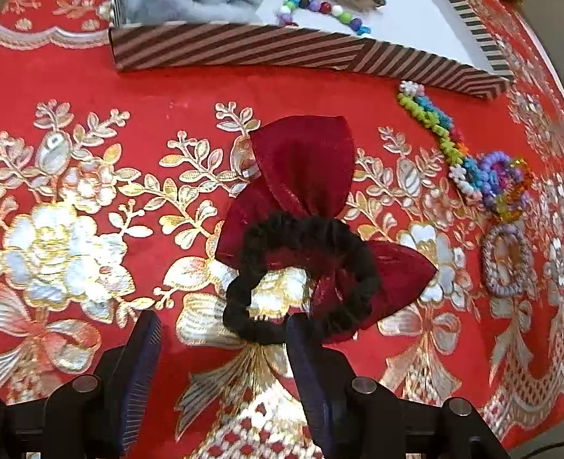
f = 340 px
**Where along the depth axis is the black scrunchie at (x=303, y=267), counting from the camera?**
0.162 meters.

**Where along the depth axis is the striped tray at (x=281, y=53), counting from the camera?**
0.181 meters.

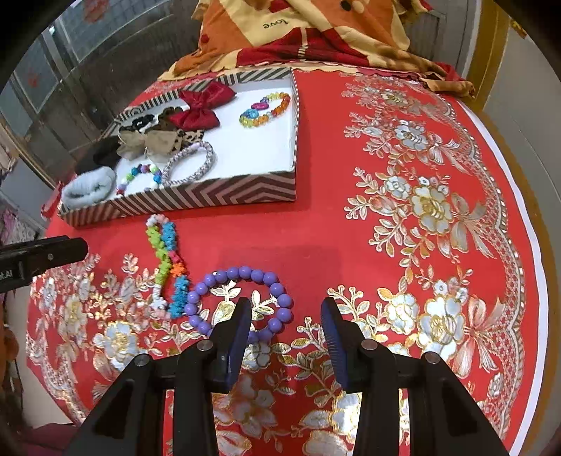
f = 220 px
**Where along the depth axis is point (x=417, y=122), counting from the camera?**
0.215 meters.

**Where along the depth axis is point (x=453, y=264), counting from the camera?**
0.139 meters.

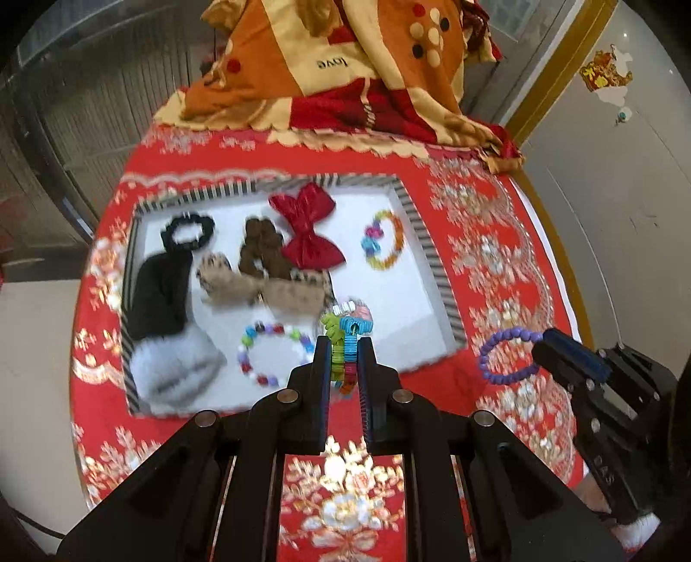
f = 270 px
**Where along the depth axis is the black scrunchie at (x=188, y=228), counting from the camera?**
0.265 meters.

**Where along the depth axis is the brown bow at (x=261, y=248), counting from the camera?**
0.255 meters.

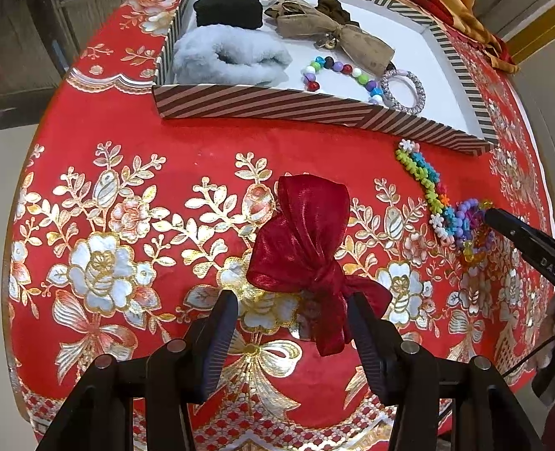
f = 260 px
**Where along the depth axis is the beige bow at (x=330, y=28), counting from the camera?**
0.181 meters.

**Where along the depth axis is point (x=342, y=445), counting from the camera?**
0.137 meters.

